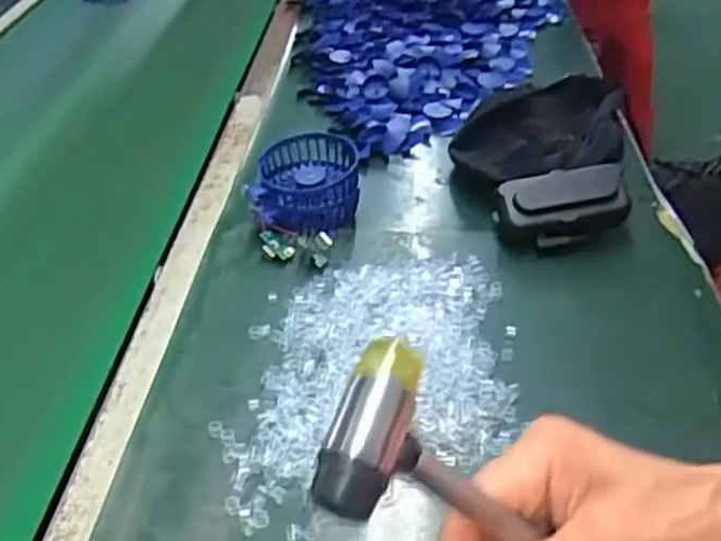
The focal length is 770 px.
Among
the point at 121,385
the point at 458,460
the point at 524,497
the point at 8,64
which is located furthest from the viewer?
the point at 8,64

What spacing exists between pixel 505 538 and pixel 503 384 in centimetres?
24.3

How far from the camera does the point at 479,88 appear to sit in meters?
0.86

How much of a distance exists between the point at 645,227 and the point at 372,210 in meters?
0.24

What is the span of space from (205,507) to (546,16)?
85.4 cm

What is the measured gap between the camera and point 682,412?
0.52m

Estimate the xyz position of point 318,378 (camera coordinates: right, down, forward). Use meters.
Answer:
(-0.029, 0.074, 0.526)

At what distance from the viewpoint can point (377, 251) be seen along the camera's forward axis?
0.65 metres

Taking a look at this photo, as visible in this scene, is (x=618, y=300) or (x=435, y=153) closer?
(x=618, y=300)

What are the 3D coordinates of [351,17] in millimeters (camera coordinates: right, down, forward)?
(-11, -331, 1011)

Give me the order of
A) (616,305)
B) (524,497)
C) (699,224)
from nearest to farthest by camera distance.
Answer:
(524,497) < (616,305) < (699,224)

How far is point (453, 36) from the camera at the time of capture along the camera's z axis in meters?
0.97

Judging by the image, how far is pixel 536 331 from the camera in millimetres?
572

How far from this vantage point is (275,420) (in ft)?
1.64

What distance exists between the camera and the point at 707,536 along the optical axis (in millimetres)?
277

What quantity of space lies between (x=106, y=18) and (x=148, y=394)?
3.156 feet

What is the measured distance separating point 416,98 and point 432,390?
1.450 feet

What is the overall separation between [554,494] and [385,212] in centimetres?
43.9

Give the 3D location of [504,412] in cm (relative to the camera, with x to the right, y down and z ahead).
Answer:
(9.3, 9.2, 50.4)

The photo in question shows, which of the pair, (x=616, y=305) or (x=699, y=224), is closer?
(x=616, y=305)

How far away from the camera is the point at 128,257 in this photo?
5.787ft

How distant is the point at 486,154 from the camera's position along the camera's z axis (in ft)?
2.49
